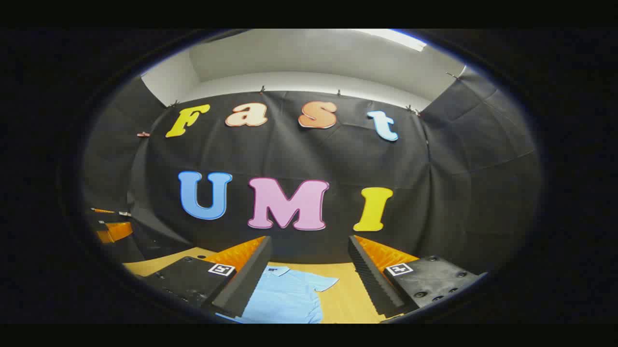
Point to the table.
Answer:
(345, 299)

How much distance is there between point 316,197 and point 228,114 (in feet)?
2.36

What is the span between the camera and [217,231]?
0.67 m

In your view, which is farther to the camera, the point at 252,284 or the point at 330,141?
the point at 330,141

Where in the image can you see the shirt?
[285,299]

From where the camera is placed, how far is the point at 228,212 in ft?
2.19

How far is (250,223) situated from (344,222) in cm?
47.1

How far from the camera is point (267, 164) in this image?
26.02 inches

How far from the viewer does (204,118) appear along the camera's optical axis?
1.842ft

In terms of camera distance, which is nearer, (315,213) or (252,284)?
(252,284)

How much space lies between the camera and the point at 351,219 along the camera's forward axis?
69.2 cm

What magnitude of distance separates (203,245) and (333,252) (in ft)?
2.74

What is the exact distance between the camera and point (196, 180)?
616mm

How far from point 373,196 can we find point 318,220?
308 millimetres

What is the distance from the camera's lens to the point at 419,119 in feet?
2.24

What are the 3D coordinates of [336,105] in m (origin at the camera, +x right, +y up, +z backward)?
(0.147, 0.497, -0.674)

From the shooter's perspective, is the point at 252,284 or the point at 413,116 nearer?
the point at 252,284

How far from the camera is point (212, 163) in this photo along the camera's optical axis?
64.3 centimetres

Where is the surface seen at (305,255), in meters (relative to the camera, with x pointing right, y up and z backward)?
(-0.019, -0.436, -0.708)
